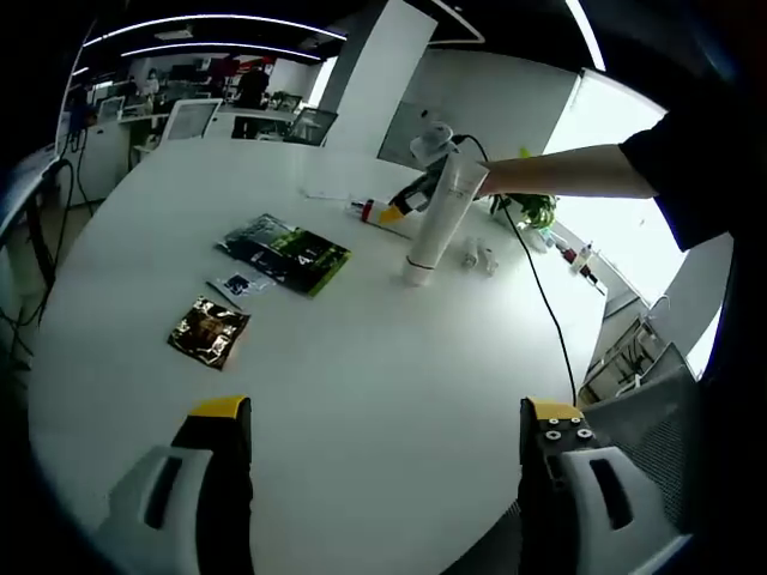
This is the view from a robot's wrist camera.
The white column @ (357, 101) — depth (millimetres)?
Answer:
2219 mm
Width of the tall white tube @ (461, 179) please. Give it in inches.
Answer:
1.7 in
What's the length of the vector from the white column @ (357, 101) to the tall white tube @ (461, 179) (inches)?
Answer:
109.2 in
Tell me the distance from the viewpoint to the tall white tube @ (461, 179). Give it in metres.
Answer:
0.268 m
